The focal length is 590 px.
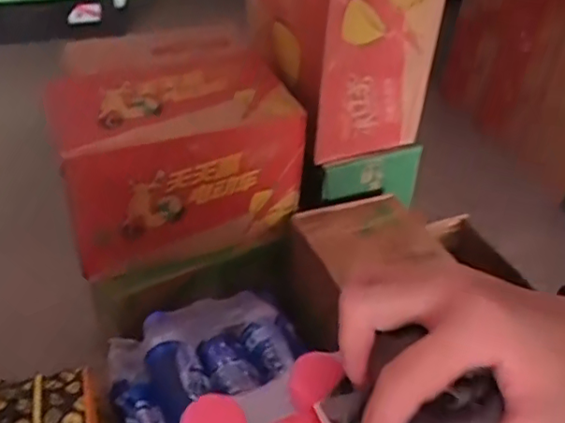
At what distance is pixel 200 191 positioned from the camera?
81.7cm

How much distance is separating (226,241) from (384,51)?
0.372 metres

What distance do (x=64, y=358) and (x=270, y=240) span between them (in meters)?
1.269

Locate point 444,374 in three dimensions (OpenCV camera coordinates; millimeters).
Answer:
(68, 68, 245)

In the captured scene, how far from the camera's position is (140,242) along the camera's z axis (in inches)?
32.83

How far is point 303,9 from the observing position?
0.793m

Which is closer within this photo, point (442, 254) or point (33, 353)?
point (442, 254)

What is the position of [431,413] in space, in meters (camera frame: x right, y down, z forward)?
(0.064, 0.086, 0.252)

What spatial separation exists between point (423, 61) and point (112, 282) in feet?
1.802

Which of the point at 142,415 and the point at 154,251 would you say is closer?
the point at 142,415

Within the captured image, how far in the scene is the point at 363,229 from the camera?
0.897 m

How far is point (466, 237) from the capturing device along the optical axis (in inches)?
43.36

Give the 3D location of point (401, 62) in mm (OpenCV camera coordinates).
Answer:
(173, -217, 853)

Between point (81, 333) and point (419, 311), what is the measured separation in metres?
1.805

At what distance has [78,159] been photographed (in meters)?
0.721

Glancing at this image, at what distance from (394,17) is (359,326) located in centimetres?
58.6

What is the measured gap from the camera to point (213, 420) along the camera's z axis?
11.32 inches

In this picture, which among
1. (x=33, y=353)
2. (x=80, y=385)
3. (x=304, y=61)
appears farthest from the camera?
(x=33, y=353)

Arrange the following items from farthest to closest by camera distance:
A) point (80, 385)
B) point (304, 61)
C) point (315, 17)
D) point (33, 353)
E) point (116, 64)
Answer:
point (33, 353)
point (116, 64)
point (304, 61)
point (315, 17)
point (80, 385)

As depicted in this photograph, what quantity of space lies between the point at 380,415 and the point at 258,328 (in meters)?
0.504

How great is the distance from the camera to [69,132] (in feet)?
2.867

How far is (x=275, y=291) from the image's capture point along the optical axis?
1.001 m
